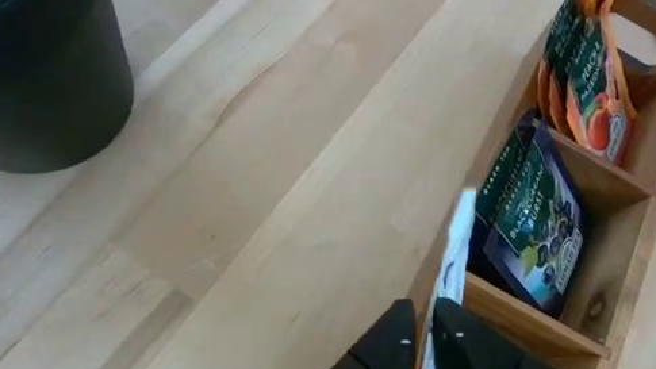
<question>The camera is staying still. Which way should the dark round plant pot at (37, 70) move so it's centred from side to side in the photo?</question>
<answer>Right.</answer>
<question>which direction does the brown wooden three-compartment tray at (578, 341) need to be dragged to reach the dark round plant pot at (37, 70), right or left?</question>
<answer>Left.</answer>
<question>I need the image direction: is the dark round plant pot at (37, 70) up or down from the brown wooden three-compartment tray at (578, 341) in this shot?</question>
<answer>Up.</answer>
